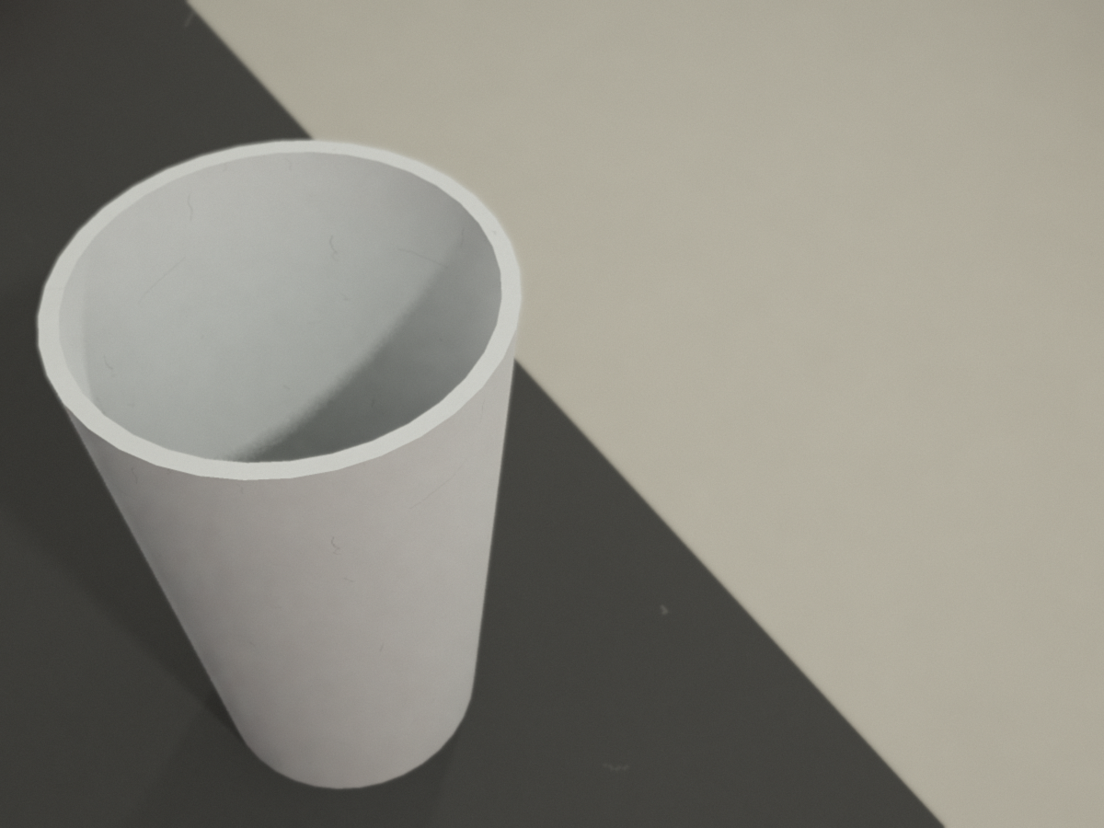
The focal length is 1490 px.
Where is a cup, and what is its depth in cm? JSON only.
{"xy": [292, 364], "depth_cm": 28.0}
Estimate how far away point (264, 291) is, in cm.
26.7
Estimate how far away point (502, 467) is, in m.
0.349
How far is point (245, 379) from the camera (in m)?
0.277
